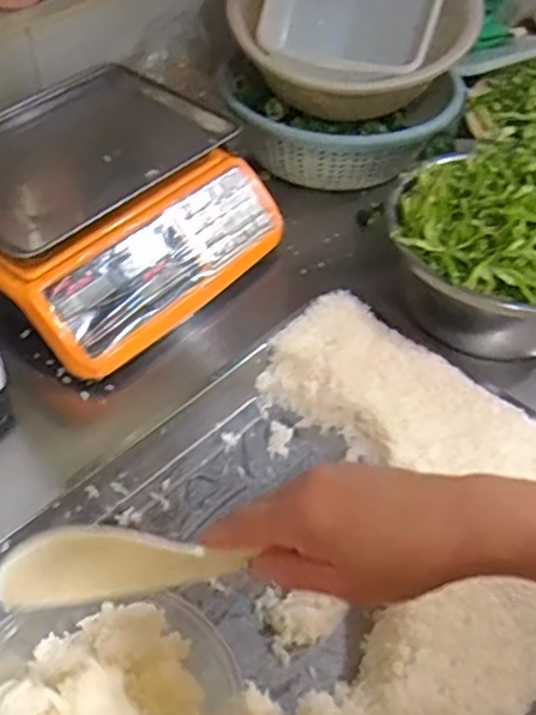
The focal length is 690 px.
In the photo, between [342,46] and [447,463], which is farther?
[342,46]

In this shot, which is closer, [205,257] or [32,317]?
[32,317]

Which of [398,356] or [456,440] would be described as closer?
[456,440]

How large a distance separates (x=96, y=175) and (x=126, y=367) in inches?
15.94

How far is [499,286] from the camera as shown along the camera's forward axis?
701 mm

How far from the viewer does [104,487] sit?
0.612 metres

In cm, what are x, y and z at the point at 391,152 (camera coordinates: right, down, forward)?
(16.9, -28.1, 96.1)

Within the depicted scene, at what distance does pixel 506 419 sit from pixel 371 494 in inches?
14.07

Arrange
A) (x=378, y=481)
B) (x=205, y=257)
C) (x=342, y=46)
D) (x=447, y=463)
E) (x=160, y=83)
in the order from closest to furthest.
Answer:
(x=378, y=481) → (x=447, y=463) → (x=205, y=257) → (x=160, y=83) → (x=342, y=46)

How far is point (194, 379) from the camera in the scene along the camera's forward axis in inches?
35.54

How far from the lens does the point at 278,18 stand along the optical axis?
1.006 m

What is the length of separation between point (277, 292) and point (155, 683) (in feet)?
1.983

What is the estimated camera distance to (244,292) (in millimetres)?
911

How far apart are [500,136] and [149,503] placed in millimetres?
677

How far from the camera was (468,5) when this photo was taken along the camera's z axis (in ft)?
3.102

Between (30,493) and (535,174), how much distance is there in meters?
0.623

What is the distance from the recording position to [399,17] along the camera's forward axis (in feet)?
3.361

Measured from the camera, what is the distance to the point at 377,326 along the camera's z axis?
0.738 meters

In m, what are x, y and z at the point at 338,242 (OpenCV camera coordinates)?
(0.097, -0.158, 0.962)

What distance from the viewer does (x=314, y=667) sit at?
0.551 metres

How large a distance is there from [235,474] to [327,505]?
32.4 cm

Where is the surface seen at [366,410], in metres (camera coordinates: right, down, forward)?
(0.094, 0.051, 0.669)

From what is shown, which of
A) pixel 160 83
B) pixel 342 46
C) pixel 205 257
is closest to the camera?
pixel 205 257
